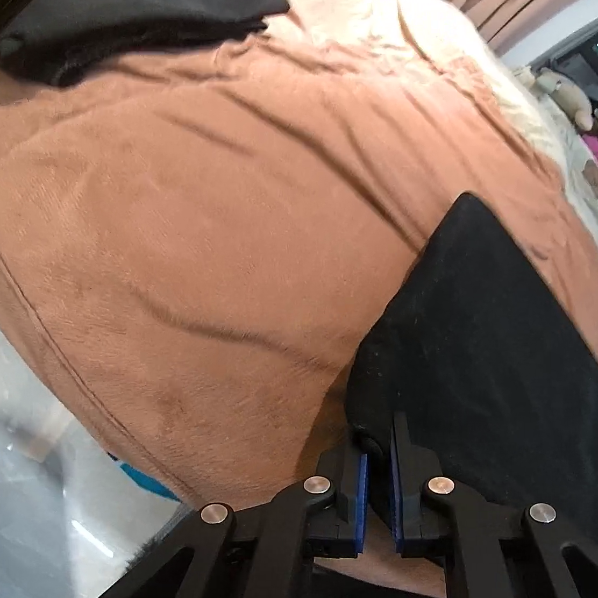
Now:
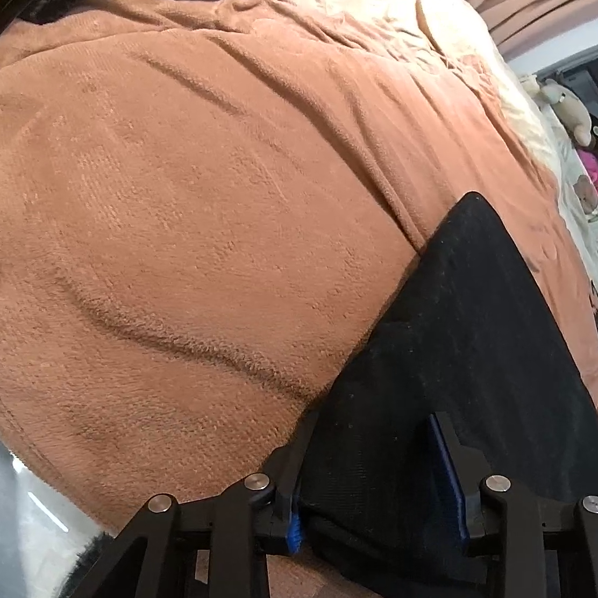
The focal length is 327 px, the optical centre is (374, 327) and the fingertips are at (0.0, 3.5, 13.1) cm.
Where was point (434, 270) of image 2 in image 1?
[433, 265]
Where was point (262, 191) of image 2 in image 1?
[276, 217]
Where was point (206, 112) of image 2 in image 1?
[223, 156]
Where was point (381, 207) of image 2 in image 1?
[380, 218]
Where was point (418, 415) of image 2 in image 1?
[425, 392]
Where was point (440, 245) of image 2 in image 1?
[437, 243]
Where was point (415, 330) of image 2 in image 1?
[412, 314]
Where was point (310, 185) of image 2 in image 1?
[315, 207]
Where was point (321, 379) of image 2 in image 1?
[336, 355]
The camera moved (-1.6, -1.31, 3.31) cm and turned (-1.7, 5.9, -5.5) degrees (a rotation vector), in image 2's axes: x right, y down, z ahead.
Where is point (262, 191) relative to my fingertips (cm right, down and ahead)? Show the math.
Same point in image 1: (276, 217)
Lens distortion: too large to triangulate
Depth by eye ≈ 13.1 cm
Right of the camera ≈ -5.1 cm
Down from the camera ≈ -6.1 cm
Offset = (right, down, depth) - fingertips = (-5.1, -6.1, 13.1) - (0.0, 3.5, 13.1) = (-5.1, -9.6, 0.0) cm
If I closed now, would that point be between the fingertips? no
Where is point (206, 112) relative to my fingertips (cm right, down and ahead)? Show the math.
Same point in image 1: (223, 156)
Lens distortion: too large to triangulate
Depth by eye ≈ 11.6 cm
Right of the camera ≈ -8.1 cm
Down from the camera ≈ -10.4 cm
Offset = (right, down, depth) - fingertips = (-8.1, -10.4, 11.6) - (0.0, 3.5, 13.1) = (-8.1, -13.9, -1.5) cm
If I closed now, would that point be between the fingertips? no
